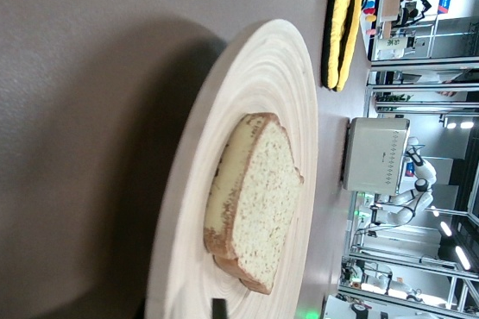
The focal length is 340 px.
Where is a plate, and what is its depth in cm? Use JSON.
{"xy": [259, 76], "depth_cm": 21.0}
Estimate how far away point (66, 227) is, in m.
0.14
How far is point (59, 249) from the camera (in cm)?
13.3
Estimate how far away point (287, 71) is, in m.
0.25
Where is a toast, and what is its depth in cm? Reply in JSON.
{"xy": [259, 202], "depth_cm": 22.9}
